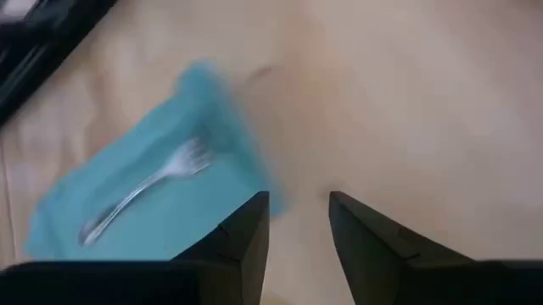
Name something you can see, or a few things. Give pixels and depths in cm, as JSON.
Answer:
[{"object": "napkin", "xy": [144, 195], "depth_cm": 21.6}]

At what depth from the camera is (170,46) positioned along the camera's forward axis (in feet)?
0.771

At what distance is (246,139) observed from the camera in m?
0.186

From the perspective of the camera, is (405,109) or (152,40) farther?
(152,40)

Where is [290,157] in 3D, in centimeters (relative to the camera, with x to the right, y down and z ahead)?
(1.0, 0.1, 17.2)

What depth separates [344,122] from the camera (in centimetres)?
15.9

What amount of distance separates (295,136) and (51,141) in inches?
11.82

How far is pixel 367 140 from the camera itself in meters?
0.152

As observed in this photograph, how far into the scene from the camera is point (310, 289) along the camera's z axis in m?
0.156

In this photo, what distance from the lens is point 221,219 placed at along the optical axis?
0.179 meters

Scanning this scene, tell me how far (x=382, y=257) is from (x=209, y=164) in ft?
0.466

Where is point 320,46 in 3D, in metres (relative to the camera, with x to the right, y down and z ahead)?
(0.029, -0.068, 0.171)

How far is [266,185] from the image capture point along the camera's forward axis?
0.173 meters

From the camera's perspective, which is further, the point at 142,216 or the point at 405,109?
the point at 142,216

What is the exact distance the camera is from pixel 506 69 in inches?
4.99

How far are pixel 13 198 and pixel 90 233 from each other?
186 mm

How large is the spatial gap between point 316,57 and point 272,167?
7.5 centimetres

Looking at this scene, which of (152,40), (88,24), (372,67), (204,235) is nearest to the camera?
(372,67)
